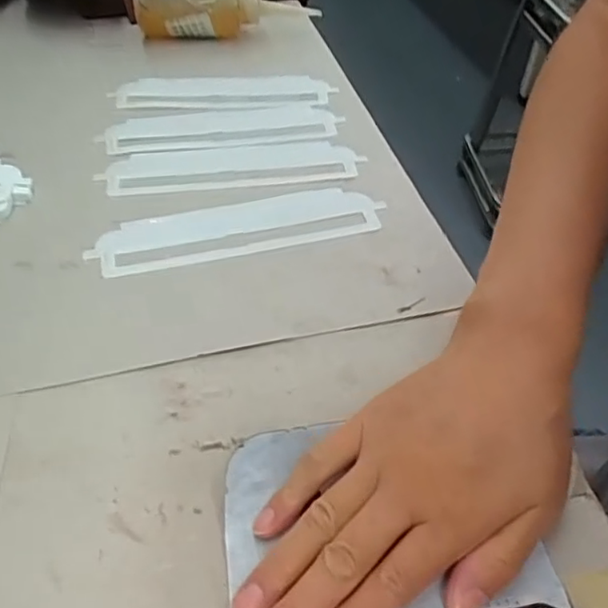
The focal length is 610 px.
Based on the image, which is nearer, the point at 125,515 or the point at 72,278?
the point at 125,515

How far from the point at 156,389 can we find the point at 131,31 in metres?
0.428

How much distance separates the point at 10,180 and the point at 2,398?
17.4 centimetres

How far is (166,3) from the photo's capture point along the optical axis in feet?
1.789

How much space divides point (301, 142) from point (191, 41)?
200 millimetres

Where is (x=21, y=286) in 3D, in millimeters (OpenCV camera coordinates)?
(-166, -11, 361)

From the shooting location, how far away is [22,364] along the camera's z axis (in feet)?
1.055

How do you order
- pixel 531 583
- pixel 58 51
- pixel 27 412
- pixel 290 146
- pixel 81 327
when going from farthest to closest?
pixel 58 51 → pixel 290 146 → pixel 81 327 → pixel 27 412 → pixel 531 583

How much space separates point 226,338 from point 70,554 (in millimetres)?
127

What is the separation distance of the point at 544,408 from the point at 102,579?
0.194 meters

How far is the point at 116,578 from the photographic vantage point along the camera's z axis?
9.92 inches

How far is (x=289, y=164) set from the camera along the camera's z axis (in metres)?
0.447

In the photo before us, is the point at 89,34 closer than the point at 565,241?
No

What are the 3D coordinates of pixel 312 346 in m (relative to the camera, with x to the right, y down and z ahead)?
(0.005, 0.023, 0.332)

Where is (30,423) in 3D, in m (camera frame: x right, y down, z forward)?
(-0.133, 0.058, 0.299)

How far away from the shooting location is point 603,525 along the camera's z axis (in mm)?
263

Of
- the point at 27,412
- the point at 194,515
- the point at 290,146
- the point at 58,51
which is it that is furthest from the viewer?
the point at 58,51

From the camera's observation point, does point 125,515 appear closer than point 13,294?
Yes

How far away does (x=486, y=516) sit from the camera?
24.2 cm

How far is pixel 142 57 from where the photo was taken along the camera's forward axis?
583 mm

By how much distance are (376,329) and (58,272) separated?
0.642 ft

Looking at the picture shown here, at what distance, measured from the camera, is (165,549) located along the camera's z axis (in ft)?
0.854

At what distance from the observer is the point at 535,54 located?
1747 millimetres
